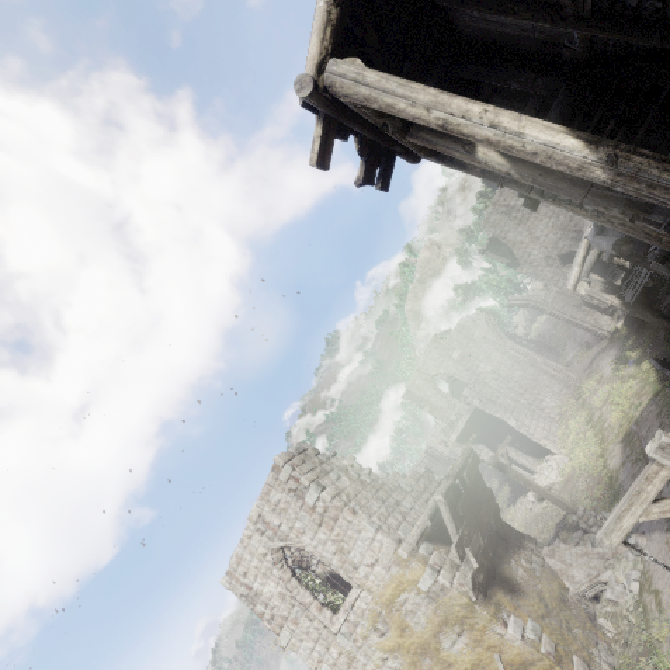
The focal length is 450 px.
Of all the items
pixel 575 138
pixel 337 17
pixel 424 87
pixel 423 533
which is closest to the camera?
pixel 575 138

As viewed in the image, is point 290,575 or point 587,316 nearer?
point 290,575

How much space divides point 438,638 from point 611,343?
78.8 ft

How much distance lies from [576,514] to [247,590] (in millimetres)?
12937

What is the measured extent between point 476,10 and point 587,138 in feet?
13.2

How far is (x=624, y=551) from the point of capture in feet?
50.7

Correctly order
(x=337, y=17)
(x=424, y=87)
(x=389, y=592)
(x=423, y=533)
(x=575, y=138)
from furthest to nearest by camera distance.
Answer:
(x=423, y=533) > (x=389, y=592) > (x=337, y=17) > (x=424, y=87) > (x=575, y=138)

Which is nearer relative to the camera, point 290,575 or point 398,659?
point 398,659

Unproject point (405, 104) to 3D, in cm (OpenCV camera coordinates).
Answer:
(86, -288, 577)

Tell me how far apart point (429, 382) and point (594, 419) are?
13.4 metres

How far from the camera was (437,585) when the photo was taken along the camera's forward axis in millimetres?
13263

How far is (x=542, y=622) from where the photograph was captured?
13.4 m

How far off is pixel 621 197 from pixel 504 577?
12713mm

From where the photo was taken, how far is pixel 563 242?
32.6 meters

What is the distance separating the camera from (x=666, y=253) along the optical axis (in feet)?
29.1

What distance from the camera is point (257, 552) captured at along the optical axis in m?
16.0

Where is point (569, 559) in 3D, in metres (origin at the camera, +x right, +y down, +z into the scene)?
(8.22, 7.96, 16.47)

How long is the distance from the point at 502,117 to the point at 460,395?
4549cm

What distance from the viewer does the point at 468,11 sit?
26.2 ft

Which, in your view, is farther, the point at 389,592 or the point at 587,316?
the point at 587,316

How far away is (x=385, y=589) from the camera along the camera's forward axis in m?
13.9

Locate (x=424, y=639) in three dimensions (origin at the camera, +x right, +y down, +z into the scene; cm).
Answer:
(263, 909, 1351)

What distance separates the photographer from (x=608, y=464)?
21.2 metres
